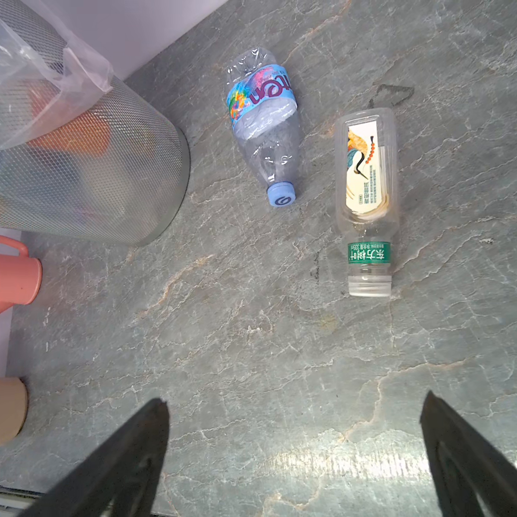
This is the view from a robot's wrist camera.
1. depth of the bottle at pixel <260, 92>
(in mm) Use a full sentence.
From the lens, the bottle at pixel <260, 92> is about 353 mm away.
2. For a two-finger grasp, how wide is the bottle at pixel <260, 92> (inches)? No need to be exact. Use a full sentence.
Width-wise, the bottle at pixel <260, 92> comes in at 3 in.
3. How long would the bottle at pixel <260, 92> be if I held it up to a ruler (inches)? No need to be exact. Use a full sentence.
The length of the bottle at pixel <260, 92> is about 8 in.
